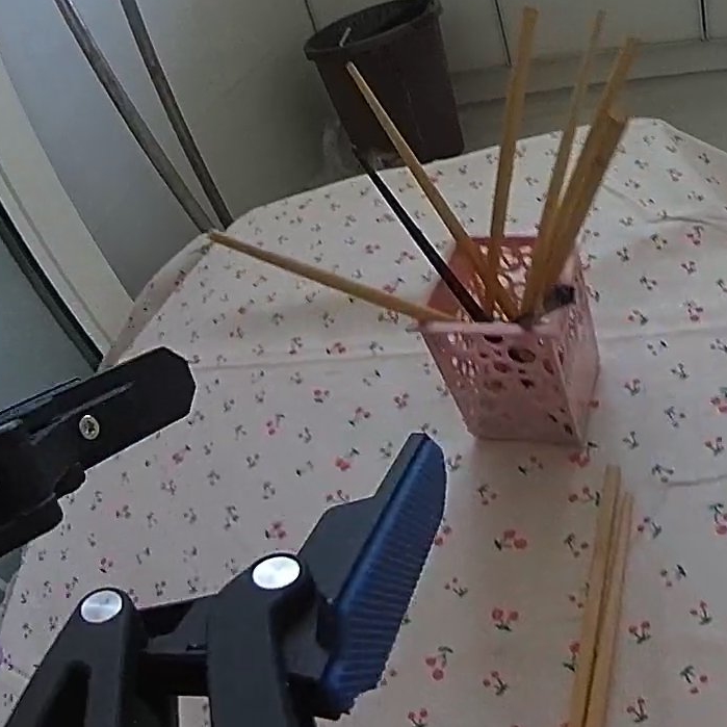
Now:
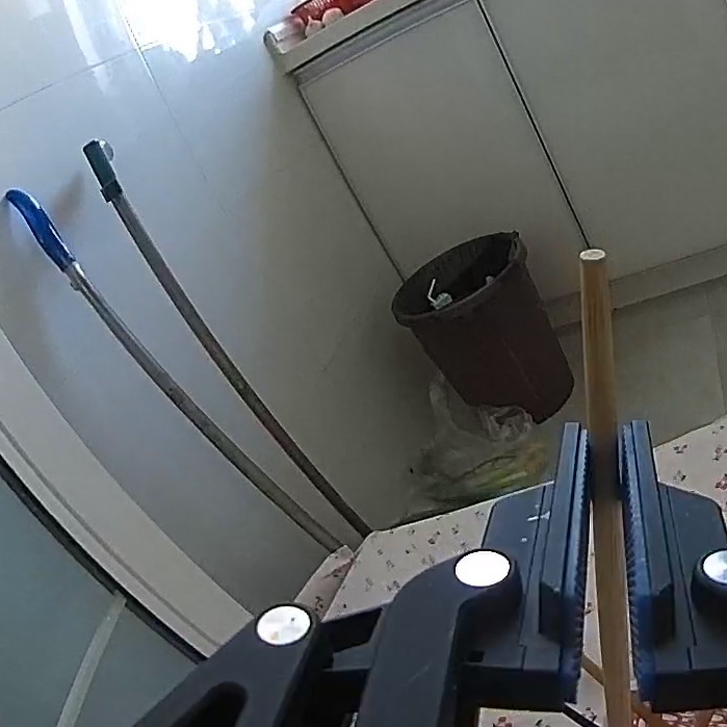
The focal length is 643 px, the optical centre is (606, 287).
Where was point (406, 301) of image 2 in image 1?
[317, 42]
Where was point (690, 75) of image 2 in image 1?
out of view
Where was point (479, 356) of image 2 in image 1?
[379, 97]
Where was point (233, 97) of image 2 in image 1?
out of view
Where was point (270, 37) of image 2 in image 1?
out of view
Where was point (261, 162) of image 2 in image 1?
out of view
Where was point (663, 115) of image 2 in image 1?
out of view
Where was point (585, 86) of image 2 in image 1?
out of view
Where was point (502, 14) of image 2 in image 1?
out of view
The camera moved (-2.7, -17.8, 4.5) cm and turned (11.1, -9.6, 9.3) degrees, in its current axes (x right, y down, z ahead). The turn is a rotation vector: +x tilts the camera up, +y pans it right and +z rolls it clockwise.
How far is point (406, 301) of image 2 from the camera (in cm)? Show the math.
In image 1: (317, 42)
Lens distortion: too large to triangulate
Estimated depth ~ 110.5 cm
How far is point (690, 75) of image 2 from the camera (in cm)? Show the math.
In image 1: out of view, so can't triangulate
Estimated depth ~ 106.2 cm
